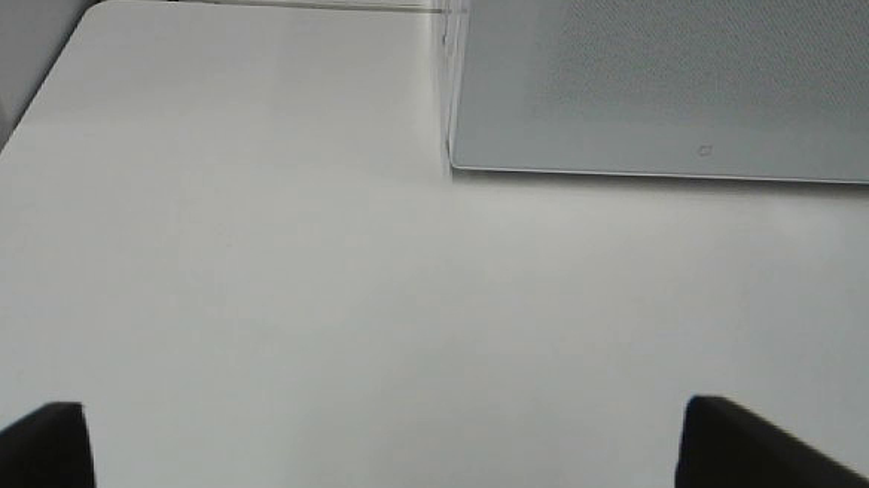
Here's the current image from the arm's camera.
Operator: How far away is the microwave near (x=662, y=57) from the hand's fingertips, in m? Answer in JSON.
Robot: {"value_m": 0.408}
